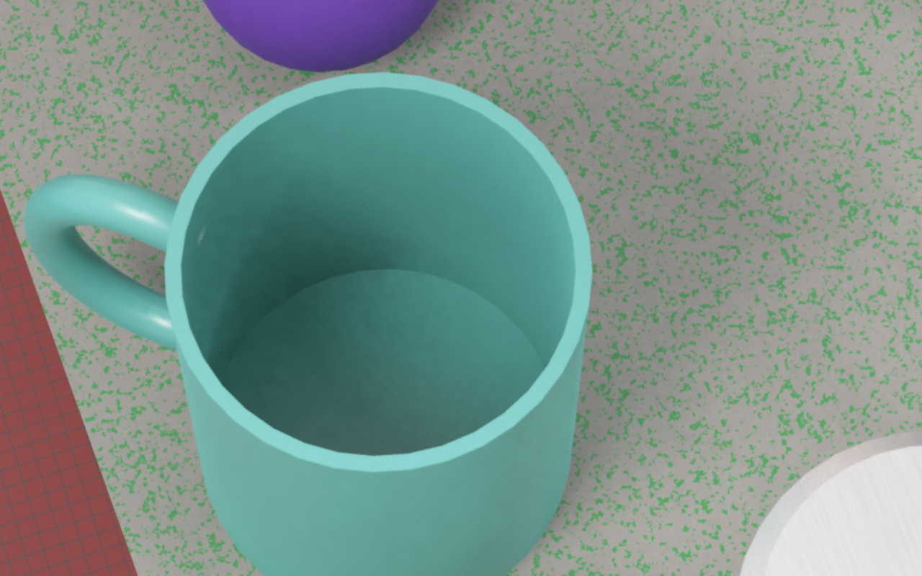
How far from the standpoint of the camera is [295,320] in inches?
29.24

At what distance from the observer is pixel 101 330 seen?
2.447 ft

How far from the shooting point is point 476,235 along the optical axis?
71.4 cm

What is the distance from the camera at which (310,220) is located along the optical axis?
2.333 ft

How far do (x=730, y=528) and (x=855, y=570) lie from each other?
0.118 meters

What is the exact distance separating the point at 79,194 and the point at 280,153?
0.129 feet

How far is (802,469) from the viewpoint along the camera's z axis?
0.736 meters

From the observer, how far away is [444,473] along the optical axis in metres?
0.637

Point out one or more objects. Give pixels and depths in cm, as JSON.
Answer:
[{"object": "mug", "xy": [359, 323], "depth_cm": 74.2}]

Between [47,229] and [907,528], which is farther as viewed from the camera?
[47,229]

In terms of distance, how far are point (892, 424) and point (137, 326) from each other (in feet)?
0.527

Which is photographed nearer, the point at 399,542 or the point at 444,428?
the point at 399,542

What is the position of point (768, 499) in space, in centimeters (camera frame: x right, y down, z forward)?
(6.5, 4.4, 73.4)

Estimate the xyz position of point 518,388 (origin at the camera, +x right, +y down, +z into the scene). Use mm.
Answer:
(12, 21, 738)

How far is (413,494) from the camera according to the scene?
64.5cm

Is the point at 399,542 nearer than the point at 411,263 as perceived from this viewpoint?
Yes

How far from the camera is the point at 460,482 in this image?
0.647 metres

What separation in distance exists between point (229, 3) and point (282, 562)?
11.9 centimetres
